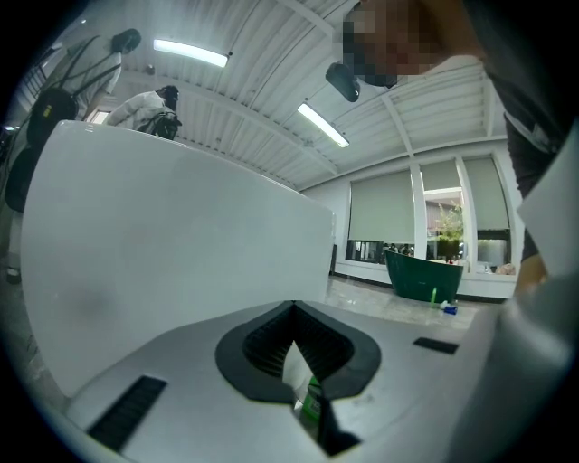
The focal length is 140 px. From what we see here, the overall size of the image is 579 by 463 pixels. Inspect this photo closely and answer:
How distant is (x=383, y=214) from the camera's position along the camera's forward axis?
2.638 metres

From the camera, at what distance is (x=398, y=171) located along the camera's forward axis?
243.0 cm

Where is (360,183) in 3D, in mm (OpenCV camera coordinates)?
(1754, -1239, 3160)

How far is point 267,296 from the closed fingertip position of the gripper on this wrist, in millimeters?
172

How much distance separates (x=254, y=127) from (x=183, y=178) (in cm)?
320.8

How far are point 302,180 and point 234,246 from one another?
182.44 inches

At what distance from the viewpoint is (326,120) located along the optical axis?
1.800 m

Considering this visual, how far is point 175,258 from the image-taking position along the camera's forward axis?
16.1 cm

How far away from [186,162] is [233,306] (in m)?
0.248

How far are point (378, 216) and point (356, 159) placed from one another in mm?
1480

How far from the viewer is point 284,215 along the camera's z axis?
0.280 m

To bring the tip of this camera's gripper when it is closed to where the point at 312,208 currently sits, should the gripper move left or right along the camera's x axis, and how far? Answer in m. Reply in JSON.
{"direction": "right", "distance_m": 0.044}

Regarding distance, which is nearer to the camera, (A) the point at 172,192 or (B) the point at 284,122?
(A) the point at 172,192

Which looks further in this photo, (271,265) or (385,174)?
(385,174)

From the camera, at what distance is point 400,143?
2052 mm

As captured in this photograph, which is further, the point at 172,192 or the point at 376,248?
the point at 376,248

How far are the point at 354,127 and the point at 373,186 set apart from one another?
1423 mm

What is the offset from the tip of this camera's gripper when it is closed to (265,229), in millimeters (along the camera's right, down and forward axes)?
(-56, -58, 143)

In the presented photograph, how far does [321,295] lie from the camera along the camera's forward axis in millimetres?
366

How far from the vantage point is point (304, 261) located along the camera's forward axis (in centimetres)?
31.7

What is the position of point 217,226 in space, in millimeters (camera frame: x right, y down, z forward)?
(-116, -8, 200)

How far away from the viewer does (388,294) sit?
164.0cm

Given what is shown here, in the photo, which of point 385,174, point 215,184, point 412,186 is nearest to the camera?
point 215,184

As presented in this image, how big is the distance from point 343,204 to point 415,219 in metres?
1.714

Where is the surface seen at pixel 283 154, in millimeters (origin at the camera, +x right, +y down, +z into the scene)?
(-202, -2022, 3281)

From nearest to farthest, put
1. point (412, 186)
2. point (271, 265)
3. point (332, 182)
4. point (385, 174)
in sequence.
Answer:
point (271, 265) → point (412, 186) → point (385, 174) → point (332, 182)

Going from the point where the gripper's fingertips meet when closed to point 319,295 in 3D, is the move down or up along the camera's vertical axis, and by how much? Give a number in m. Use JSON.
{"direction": "down", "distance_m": 0.125}
